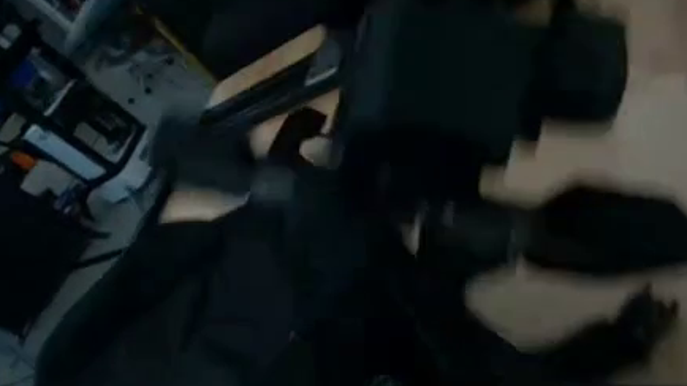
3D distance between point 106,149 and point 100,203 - 0.55m
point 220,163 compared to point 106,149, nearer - Point 220,163
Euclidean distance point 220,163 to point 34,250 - 3.60m
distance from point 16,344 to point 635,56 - 3.40m
